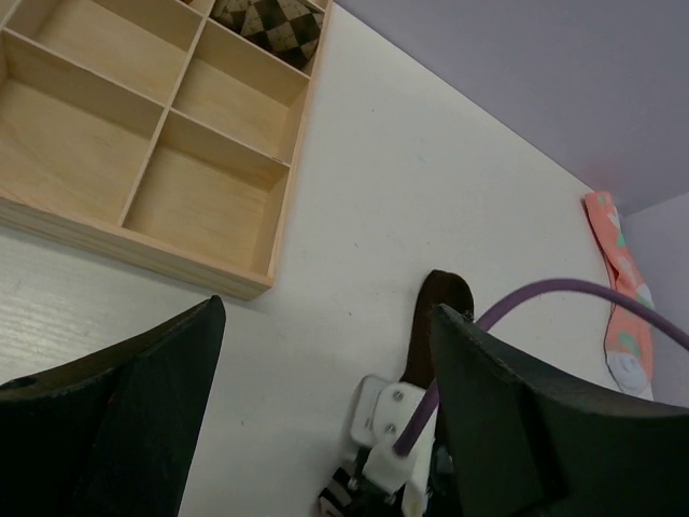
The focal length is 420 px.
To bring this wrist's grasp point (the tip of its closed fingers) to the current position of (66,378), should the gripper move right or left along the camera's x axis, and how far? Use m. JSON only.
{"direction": "left", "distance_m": 0.046}

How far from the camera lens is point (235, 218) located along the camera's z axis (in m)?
0.372

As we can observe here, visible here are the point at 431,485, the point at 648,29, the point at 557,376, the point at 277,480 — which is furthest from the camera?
the point at 648,29

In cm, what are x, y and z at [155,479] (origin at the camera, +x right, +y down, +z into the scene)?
(-4.4, 5.1, 9.8)

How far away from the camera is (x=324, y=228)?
0.428 metres

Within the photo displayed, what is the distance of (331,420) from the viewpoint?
14.40 inches

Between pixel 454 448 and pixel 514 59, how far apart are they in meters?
0.630

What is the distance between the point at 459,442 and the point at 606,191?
0.880 metres

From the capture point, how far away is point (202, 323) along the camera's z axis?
12.7 centimetres

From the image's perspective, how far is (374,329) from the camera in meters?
0.421

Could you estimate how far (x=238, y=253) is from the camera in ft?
1.194

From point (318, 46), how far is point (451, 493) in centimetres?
41.7

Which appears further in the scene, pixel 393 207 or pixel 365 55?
pixel 365 55

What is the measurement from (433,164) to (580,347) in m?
0.349

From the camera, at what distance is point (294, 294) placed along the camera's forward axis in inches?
15.18

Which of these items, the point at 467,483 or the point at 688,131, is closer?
the point at 467,483

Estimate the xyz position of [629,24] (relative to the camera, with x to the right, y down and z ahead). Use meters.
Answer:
(0.365, -0.302, 0.531)

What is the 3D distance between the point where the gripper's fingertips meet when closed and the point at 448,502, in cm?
17.6

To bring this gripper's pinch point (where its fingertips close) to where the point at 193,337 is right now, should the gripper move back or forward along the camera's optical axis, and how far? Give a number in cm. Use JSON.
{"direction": "back", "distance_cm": 3.0}

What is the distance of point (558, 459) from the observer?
61 millimetres

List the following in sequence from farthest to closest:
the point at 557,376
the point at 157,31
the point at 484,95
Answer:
the point at 484,95 → the point at 157,31 → the point at 557,376

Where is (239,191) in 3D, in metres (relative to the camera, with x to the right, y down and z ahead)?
(-0.094, -0.064, 0.384)

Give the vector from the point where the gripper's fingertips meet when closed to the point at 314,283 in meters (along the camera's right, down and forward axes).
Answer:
(-0.021, 0.004, 0.252)

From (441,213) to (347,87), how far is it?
196mm

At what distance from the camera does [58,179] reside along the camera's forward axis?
304 mm

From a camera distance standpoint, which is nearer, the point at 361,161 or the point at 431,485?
the point at 431,485

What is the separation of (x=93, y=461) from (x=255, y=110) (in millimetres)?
401
